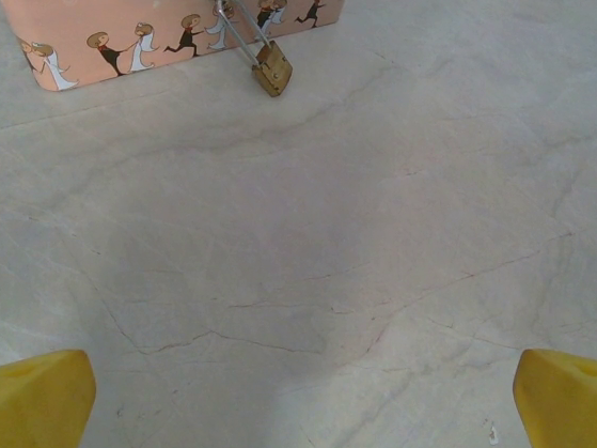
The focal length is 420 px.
(1) What distance is the padlock at (272, 68) from the camera at in cm?
Solution: 28.6
(2) Could you estimate how far the point at (179, 140) is from the camera in cm?
Solution: 26.8
(3) Give the depth of the point at (362, 42) relative to the camera. Answer in cm.
Solution: 34.7
(4) Taking depth into account, what's the distance between the padlock at (272, 68) and the pink box at (125, 16) in cm?
Solution: 9.6
(5) Is the point at (559, 384) nearer than 5 cm to the camera or not?
Solution: No
(6) Quick one: depth of the point at (204, 137) in cm?
Solution: 27.3
